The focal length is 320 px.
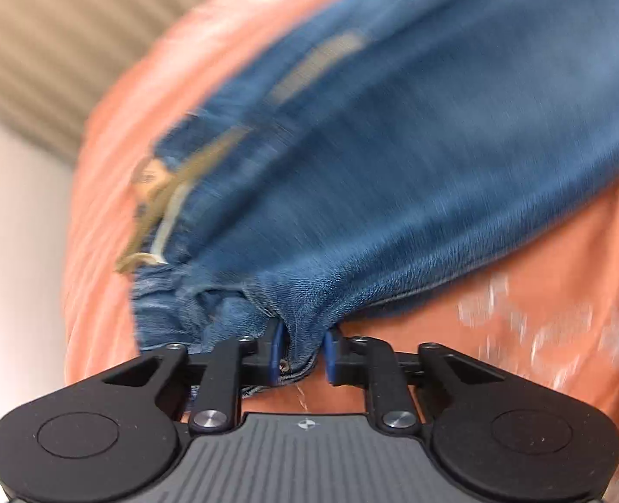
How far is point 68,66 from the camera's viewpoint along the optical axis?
3.563 ft

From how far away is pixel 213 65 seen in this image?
1.534ft

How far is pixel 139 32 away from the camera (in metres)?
1.16

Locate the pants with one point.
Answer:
(390, 167)

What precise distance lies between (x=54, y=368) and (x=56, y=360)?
0.100 feet

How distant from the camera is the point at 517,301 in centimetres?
14.1

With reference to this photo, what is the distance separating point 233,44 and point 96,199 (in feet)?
1.21

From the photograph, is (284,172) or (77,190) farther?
(77,190)

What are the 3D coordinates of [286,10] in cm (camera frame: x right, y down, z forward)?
(-3.9, -41.8, 44.5)

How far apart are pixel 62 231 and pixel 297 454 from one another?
1.54m

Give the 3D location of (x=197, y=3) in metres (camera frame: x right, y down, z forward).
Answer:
(-0.558, -1.245, 1.192)

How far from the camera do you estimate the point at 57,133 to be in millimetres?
1286

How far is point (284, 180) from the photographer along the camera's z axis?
240 millimetres

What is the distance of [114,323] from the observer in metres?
0.31

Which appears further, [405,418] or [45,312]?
[45,312]

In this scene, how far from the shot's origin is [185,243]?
263 mm

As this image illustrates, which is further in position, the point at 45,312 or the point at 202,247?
the point at 45,312

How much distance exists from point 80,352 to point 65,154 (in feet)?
5.48
